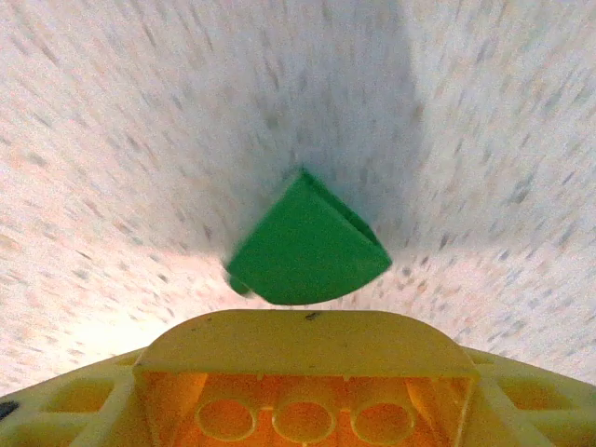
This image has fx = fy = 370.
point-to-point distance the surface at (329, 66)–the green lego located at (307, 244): 0.053 meters
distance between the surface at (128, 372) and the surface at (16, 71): 0.094 meters
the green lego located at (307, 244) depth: 0.090 meters
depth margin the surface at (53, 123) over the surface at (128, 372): 0.036 meters
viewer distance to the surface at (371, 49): 0.104 meters
